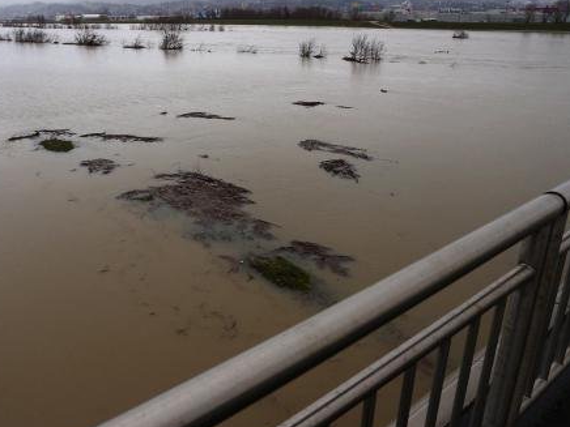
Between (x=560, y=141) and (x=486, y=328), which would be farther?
(x=560, y=141)

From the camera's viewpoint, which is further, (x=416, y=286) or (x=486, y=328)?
(x=486, y=328)

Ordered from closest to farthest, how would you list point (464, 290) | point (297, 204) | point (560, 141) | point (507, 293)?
1. point (507, 293)
2. point (464, 290)
3. point (297, 204)
4. point (560, 141)

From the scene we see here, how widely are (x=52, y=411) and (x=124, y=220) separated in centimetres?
372

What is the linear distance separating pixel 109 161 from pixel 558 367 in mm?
9001

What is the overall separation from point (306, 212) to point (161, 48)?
35.8m

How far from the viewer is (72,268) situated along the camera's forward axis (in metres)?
5.95

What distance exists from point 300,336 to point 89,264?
5553 millimetres

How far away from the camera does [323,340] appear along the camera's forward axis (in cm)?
107

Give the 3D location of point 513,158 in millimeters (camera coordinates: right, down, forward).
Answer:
(4645, -1146, 11563)

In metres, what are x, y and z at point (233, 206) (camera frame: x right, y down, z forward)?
(-0.80, -0.10, 7.90)

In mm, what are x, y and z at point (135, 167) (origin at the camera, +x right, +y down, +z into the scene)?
(-2892, -880, 9734)

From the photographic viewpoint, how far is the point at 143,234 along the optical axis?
6.84 m

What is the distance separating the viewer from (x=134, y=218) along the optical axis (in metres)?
7.34

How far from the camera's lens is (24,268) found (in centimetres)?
587

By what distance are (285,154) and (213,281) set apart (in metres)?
5.59

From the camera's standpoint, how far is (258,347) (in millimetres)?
966

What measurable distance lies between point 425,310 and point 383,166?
5416mm

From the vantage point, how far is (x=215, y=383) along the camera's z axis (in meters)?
0.91

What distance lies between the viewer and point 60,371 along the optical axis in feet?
14.2

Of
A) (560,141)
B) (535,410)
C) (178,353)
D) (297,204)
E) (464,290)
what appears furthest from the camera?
(560,141)

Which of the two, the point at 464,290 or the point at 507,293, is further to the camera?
the point at 464,290

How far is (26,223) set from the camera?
7.11 meters
